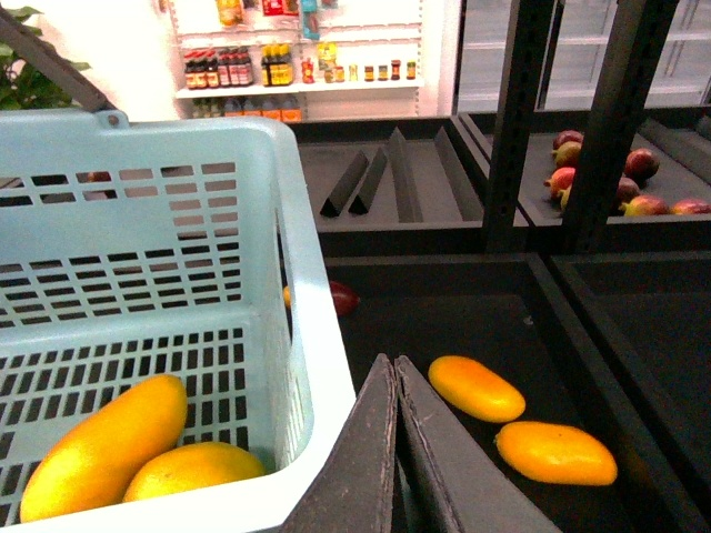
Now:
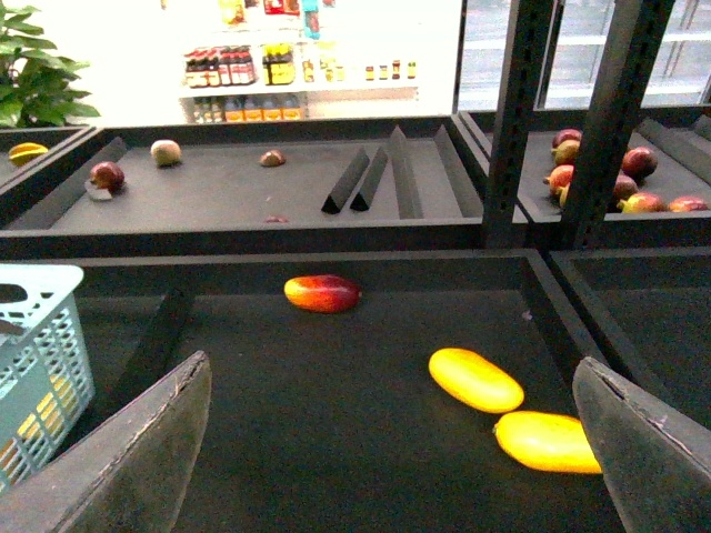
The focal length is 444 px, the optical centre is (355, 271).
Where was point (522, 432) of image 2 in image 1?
[523, 443]
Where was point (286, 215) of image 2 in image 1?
hidden
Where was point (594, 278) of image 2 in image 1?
[596, 282]
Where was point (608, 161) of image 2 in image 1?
[610, 165]
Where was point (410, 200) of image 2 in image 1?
[409, 203]
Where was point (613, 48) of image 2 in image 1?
[616, 50]
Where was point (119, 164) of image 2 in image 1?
hidden
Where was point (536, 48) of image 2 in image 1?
[535, 49]
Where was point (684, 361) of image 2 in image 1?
[688, 368]
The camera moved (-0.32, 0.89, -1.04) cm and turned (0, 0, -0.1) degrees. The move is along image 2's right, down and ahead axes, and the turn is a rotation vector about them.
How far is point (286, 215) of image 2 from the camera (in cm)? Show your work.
Match in image 1: hidden, so can't triangulate
Estimated depth ~ 105.1 cm
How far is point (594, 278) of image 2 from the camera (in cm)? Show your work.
Match in image 1: (596, 282)
Lens distortion: small
With the camera's turn undone = (596, 282) rotated by (0, 0, 0.1) degrees = (596, 282)
Parallax in y = 282 - 278 = 4 px, too small to triangulate
Estimated depth ~ 78.3 cm
